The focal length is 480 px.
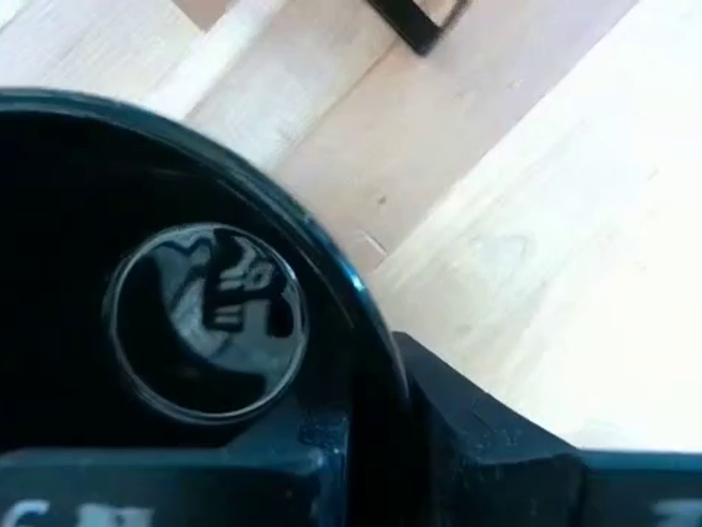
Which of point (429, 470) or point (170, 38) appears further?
point (170, 38)

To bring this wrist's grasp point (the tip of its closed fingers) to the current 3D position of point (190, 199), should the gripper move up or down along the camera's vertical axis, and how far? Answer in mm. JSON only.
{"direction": "up", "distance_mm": 38}

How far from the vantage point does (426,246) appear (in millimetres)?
162

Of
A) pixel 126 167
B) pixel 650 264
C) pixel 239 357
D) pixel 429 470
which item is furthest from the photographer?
pixel 650 264

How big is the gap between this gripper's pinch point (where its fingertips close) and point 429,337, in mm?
60

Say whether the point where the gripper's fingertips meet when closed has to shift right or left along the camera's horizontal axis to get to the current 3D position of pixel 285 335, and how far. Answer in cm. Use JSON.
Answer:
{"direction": "left", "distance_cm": 2.4}

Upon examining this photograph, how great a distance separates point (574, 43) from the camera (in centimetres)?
16.2

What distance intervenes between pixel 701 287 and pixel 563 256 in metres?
0.05

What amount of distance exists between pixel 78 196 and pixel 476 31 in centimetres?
13.1

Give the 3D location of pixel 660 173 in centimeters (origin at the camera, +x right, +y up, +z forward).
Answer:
(10.6, 3.1, 16.9)

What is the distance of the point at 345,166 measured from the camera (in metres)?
0.16

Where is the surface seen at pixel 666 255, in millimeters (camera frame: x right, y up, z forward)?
(110, 3, 172)

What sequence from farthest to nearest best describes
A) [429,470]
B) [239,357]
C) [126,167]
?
[239,357]
[126,167]
[429,470]

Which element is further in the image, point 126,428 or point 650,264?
point 650,264

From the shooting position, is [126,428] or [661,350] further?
[661,350]

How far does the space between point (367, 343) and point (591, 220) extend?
0.12 m

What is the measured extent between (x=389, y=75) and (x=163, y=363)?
4.67 inches

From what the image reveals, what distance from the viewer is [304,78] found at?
15.3 centimetres

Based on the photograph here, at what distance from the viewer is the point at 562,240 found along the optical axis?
0.17 metres

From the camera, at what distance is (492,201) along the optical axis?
0.535 ft

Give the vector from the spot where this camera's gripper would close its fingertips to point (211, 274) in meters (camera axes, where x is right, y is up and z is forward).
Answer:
(-0.047, 0.017, 0.036)

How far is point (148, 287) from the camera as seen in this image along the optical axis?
14.4cm

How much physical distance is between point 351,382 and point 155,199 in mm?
79

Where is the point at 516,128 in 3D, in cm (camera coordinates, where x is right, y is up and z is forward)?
(5.5, 4.5, 16.2)

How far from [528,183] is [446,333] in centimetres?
5.8

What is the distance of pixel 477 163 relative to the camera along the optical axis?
16.1 cm

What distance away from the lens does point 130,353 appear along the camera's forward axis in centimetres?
14.6
